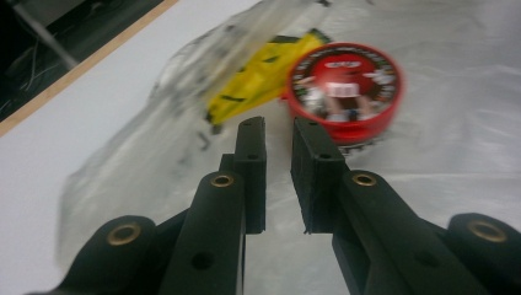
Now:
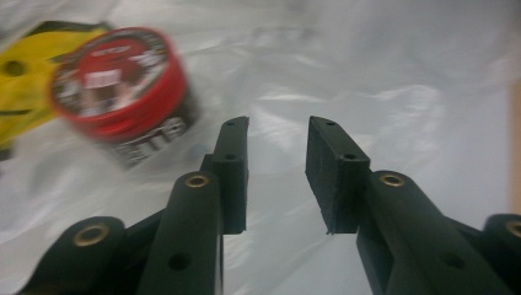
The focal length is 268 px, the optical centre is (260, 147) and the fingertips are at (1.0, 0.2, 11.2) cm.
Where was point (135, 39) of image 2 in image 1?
[362, 57]
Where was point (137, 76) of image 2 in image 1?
[374, 93]
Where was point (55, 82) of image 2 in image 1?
[295, 86]
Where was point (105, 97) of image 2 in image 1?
[348, 107]
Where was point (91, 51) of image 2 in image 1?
[322, 61]
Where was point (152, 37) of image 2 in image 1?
[377, 56]
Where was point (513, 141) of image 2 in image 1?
out of view
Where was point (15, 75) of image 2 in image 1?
[241, 71]
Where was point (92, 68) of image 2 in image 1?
[329, 78]
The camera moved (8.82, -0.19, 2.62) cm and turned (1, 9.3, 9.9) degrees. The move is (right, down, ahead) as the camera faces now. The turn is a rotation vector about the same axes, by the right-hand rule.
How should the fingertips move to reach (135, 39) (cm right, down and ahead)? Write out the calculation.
Match in image 1: (362, 57)
Lens distortion: small
With the camera's turn undone = (362, 57) rotated by (-1, -9.3, -9.9) degrees = (299, 54)
Disparity in x = 299 - 135 = 164 px
Pixels from centre = 299 - 260 = 39 px
Depth = (focal length · move right - pixels from centre · move ahead) / disparity = (268 · 8.82 - 39 · 2.62) / 164 = (2363.76 - 102.18) / 164 = 2261.58 / 164 = 13.8 cm
Right of the camera = (x - centre x) · depth / focal length = (135 - 260) · 13.8 / 268 = -6.4 cm
Down from the camera = (y - centre y) · depth / focal length = (39 - 147) · 13.8 / 268 = -5.6 cm
From the fingertips = (right, down, depth) - fingertips = (-6.4, -5.6, 13.8) - (1.0, 0.2, 11.2) = (-7.4, -5.8, 2.6) cm
If I closed now, would that point be between the fingertips? no
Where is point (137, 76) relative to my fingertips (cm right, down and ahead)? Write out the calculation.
Match in image 1: (374, 93)
Lens distortion: small
With the camera's turn undone = (374, 93) rotated by (-1, -9.3, -9.9) degrees = (316, 86)
Disparity in x = 316 - 137 = 179 px
Pixels from centre = 316 - 260 = 56 px
Depth = (focal length · move right - pixels from centre · move ahead) / disparity = (268 · 8.82 - 56 · 2.62) / 179 = (2363.76 - 146.72) / 179 = 2217.04 / 179 = 12.4 cm
Right of the camera = (x - centre x) · depth / focal length = (137 - 260) · 12.4 / 268 = -5.7 cm
Down from the camera = (y - centre y) · depth / focal length = (76 - 147) · 12.4 / 268 = -3.3 cm
From the fingertips = (right, down, depth) - fingertips = (-5.7, -3.3, 12.4) - (1.0, 0.2, 11.2) = (-6.7, -3.5, 1.2) cm
If I closed now, would that point be between the fingertips? no
